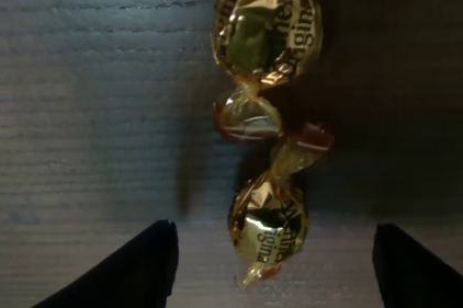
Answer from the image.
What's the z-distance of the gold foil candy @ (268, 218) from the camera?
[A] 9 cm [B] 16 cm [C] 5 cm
[A] 9 cm
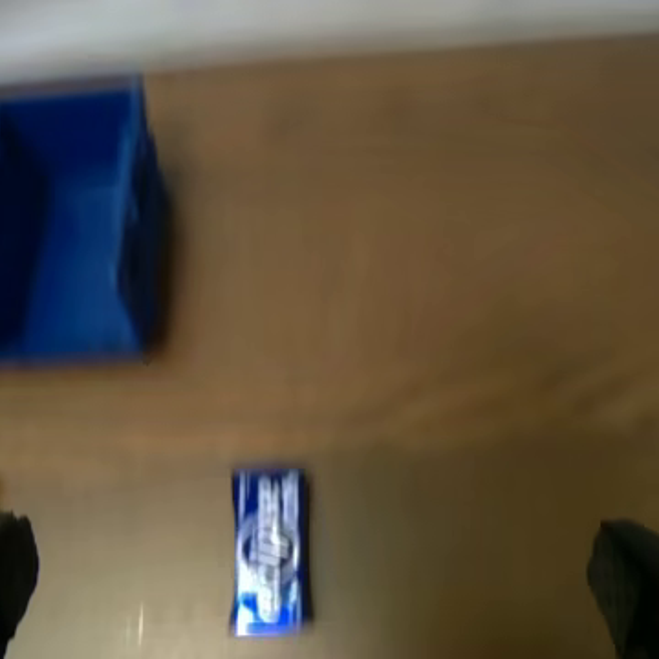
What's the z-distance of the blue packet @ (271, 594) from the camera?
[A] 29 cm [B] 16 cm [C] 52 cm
[A] 29 cm
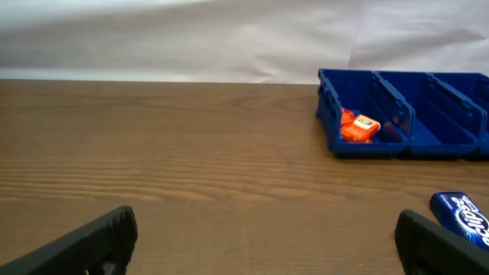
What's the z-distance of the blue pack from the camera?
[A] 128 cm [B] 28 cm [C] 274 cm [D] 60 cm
[B] 28 cm
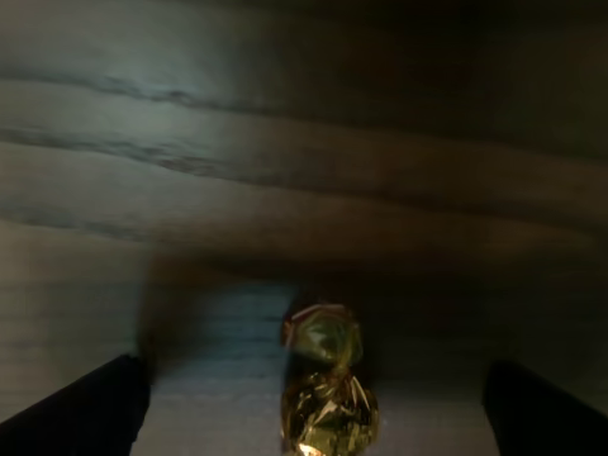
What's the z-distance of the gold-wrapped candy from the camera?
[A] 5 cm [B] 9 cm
[B] 9 cm
